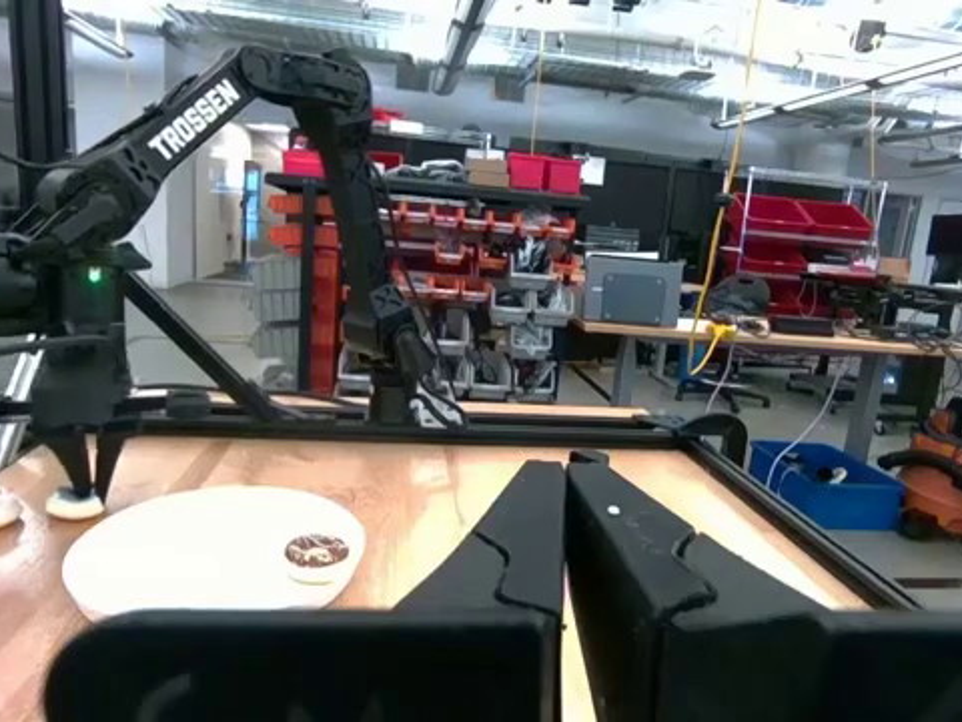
The tiny brown donut at (315,550) is positioned to the gripper's left.
Seen from the camera, the tiny brown donut at (315,550) lies at a depth of 46.9 centimeters.
On the wrist cam picture, the tiny brown donut at (315,550) is away from where the fingers aim, vertically, by 23.5 centimeters down.
